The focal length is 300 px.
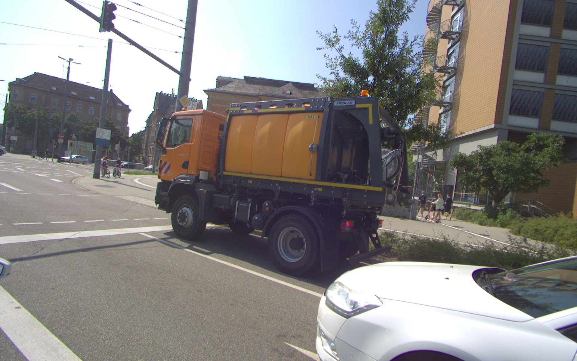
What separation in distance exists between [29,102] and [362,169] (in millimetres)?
92100

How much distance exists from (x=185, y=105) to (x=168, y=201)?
647 centimetres

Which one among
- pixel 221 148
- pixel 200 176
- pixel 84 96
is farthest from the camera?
pixel 84 96

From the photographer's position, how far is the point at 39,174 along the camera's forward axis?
20.5m

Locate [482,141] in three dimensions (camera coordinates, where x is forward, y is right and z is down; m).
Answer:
(26.26, 17.03, -3.98)

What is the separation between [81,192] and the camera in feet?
46.7

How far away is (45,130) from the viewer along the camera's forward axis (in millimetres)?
66205

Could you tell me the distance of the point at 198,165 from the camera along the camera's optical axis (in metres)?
6.92

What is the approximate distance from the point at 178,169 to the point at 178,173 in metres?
0.10

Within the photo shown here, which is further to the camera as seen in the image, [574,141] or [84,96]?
[84,96]

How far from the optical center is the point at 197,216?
674 centimetres

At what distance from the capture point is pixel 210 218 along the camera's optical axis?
262 inches

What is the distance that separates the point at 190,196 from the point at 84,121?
90.1m

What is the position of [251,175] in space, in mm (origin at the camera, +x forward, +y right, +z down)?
(5877, -769, -250)

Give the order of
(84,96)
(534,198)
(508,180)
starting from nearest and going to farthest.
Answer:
(508,180) → (534,198) → (84,96)

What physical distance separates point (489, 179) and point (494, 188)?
3.09 feet

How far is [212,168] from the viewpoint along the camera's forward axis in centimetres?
725

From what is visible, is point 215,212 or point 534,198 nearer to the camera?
point 215,212

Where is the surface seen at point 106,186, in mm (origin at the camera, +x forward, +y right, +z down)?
(17977, -11119, -116)

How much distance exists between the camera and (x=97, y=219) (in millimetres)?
7978

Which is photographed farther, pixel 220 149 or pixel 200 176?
pixel 220 149

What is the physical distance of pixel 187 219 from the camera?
682cm

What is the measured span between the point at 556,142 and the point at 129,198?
27.0 metres
